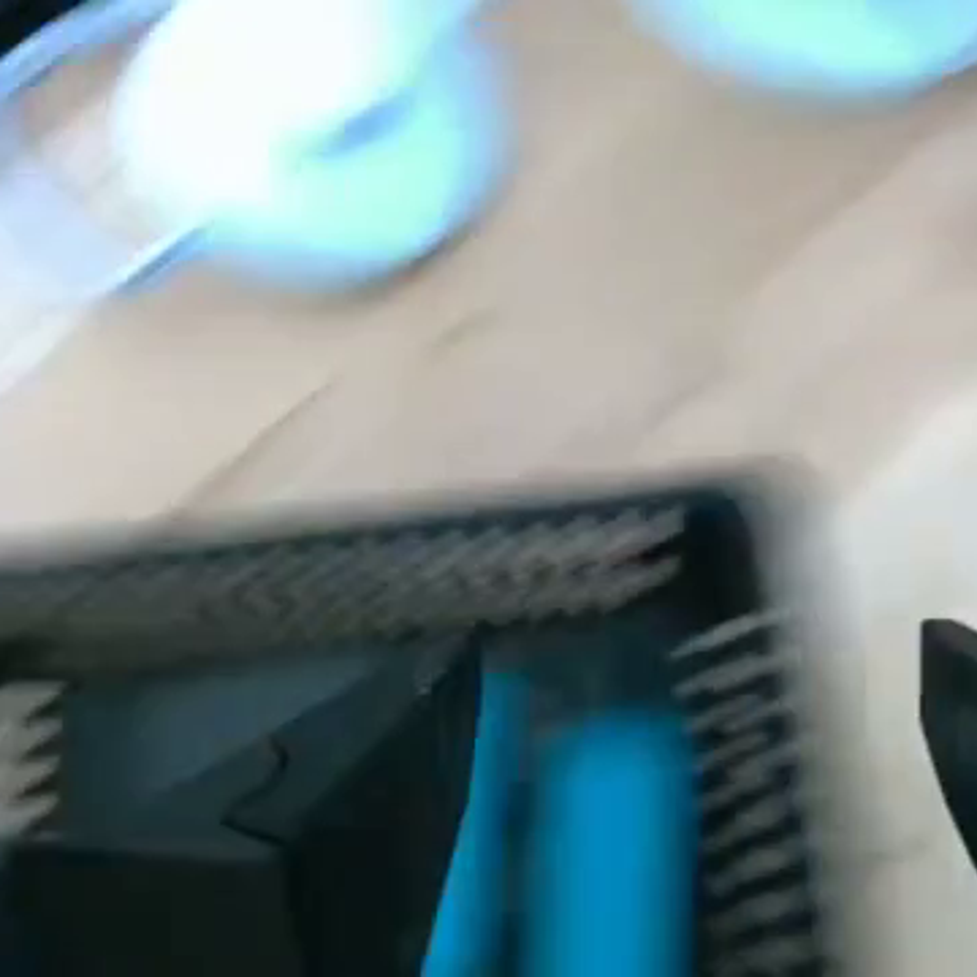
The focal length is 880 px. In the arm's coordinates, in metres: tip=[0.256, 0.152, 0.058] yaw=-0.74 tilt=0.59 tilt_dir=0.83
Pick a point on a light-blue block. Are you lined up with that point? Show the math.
Light-blue block: at (606, 812)
Going straight down, the gripper lands at: (668, 673)
Gap right in the image ~ -0.011 m
Gap up in the image ~ -0.024 m
Image right, in the arm's axes = (cos(yaw), sin(yaw)) = (cos(-0.74), sin(-0.74)) = (0.738, -0.674)
Image up, in the arm's axes = (-sin(yaw), cos(yaw)) = (0.674, 0.738)
Move = gap right * image right + gap up * image up = -0.011 * (0.738, -0.674) + (-0.024) * (0.674, 0.738) = (-0.024, -0.010) m
Goal = tip + move = (0.256, 0.152) + (-0.024, -0.010) = (0.232, 0.142) m
Length of the move = sqrt((-0.024)**2 + (-0.010)**2) = 0.026 m
Lined up (within 0.02 m)? 0.026 >= 0.02, so no
